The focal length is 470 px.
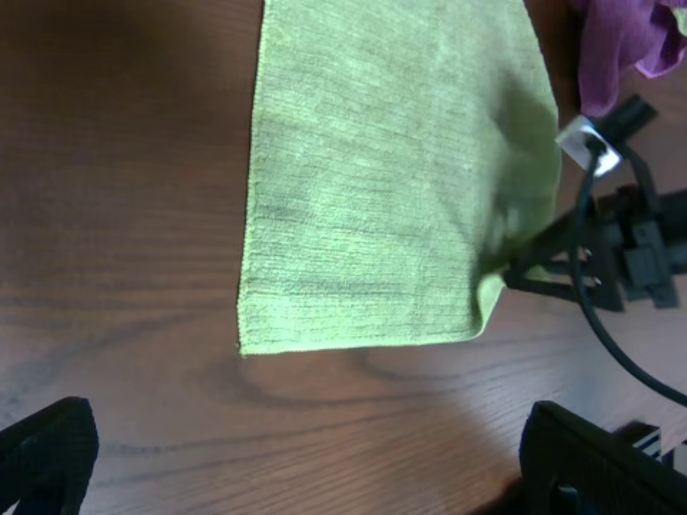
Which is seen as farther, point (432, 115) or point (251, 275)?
point (432, 115)

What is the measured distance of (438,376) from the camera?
377 mm

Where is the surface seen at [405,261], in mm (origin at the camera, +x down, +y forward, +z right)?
(3, 354, 46)

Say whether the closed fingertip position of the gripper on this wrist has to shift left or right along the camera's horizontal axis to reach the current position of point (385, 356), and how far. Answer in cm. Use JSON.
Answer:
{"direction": "right", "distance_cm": 3.9}

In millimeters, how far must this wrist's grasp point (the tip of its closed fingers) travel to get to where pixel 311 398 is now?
216

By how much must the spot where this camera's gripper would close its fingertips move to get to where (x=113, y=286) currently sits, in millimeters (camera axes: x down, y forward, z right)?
(-19, 133, -108)

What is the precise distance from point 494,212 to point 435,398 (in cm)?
16.9

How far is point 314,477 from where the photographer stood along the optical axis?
0.997ft

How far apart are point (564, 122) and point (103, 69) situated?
1.442 feet

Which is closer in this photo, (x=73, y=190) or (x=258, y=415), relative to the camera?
(x=73, y=190)

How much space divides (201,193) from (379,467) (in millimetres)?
231

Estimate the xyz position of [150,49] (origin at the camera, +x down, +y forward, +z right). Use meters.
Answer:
(-0.111, 0.239, -0.103)

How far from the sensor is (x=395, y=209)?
1.139 ft

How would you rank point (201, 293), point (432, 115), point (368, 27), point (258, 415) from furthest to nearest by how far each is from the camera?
point (432, 115) → point (368, 27) → point (258, 415) → point (201, 293)

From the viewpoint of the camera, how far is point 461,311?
393 millimetres

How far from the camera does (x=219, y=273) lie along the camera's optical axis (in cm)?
26.4

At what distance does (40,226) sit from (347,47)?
0.737 feet

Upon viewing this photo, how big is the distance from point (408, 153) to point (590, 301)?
165 mm

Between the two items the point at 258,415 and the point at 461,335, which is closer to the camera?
the point at 258,415

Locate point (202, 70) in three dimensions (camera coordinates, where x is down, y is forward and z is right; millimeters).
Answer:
(-106, 257, -80)

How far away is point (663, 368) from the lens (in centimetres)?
64.6

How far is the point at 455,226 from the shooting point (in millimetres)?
388

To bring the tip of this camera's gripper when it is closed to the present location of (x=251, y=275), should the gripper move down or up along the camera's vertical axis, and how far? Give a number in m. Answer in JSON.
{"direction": "up", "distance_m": 0.023}

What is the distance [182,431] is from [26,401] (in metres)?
0.08

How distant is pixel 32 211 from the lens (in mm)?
206

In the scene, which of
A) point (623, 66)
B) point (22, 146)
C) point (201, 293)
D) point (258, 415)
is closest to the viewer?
point (22, 146)

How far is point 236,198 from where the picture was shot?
271 millimetres
